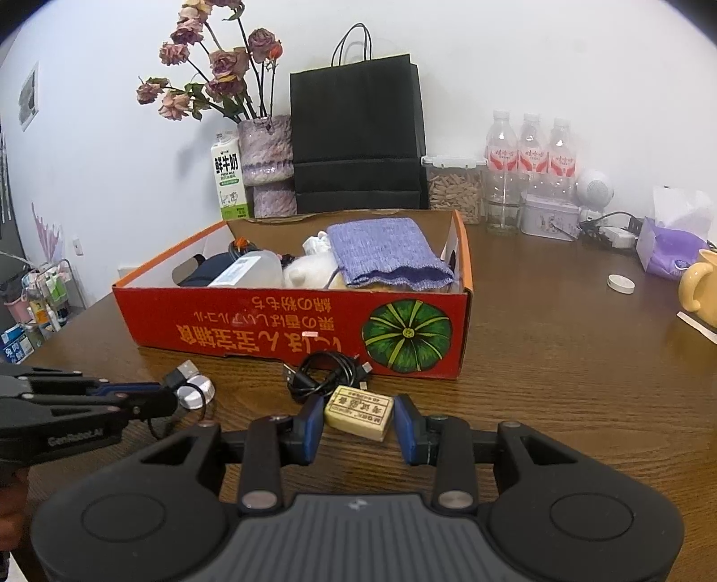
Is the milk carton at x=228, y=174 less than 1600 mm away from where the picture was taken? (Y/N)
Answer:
Y
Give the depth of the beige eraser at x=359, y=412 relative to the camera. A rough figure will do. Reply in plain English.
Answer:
About 144 mm.
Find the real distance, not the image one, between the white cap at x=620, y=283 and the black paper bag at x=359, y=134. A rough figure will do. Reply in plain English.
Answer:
It comes to 503 mm.
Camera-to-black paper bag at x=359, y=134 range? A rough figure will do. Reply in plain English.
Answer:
Roughly 551 mm from the viewpoint.
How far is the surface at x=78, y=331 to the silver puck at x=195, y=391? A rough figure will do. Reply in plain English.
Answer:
Close to 323 mm.
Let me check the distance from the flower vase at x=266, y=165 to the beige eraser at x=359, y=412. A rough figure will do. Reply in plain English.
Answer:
Roughly 637 mm.
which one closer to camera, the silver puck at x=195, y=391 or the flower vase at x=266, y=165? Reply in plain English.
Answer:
The silver puck is closer.
